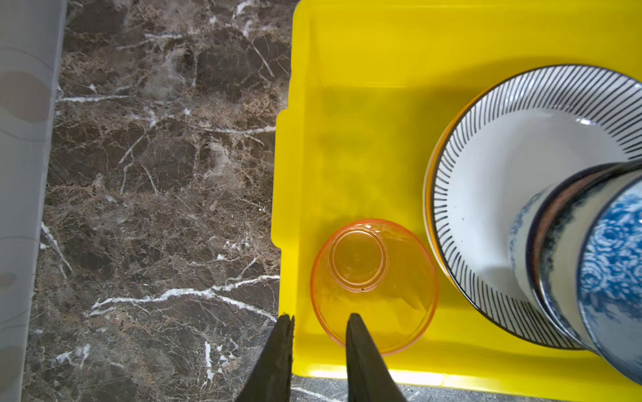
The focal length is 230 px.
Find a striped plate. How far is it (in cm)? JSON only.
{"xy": [556, 122], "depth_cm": 19.4}
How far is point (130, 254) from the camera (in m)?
0.263
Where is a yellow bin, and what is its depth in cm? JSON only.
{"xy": [393, 63], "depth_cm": 20.4}
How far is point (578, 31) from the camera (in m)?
0.161
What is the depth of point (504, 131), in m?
0.196
